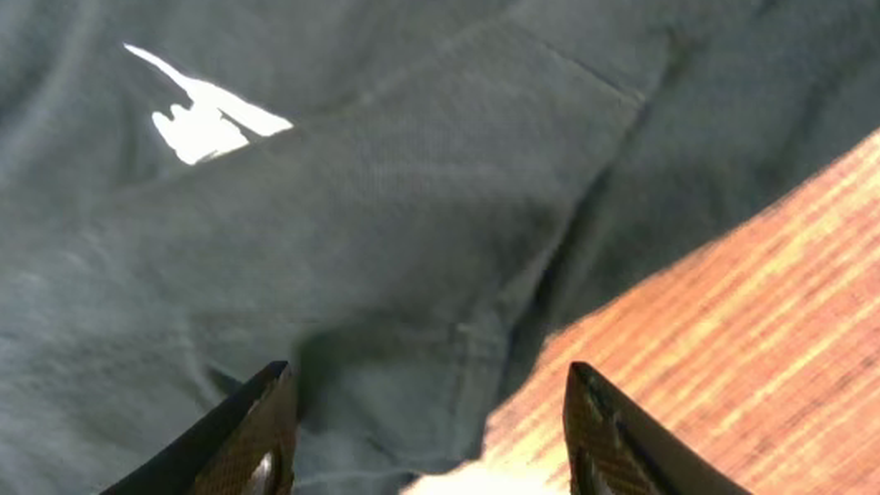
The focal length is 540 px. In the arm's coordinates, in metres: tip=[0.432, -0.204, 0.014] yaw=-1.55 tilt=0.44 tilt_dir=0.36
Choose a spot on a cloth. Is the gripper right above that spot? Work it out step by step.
Cloth: pixel (563, 75)
Where the gripper would land: (442, 354)
Error right in the picture: about 0.024 m
Error up in the picture: about 0.059 m
Picture right, in the arm's axes = (cos(yaw), sin(yaw)) = (cos(-1.55), sin(-1.55)) = (0.021, -1.000)
Picture up, in the arm's axes = (-sin(yaw), cos(yaw)) = (1.000, 0.021)
Move = error right * picture right + error up * picture up = 0.024 * (0.021, -1.000) + 0.059 * (1.000, 0.021) = (0.060, -0.023) m
Goal = tip + move = (0.432, -0.204) + (0.060, -0.023) = (0.492, -0.227) m
Distance to move = sqrt(0.060^2 + (-0.023)^2) = 0.064 m
Lined up (within 0.02 m)? 0.064 >= 0.02, so no
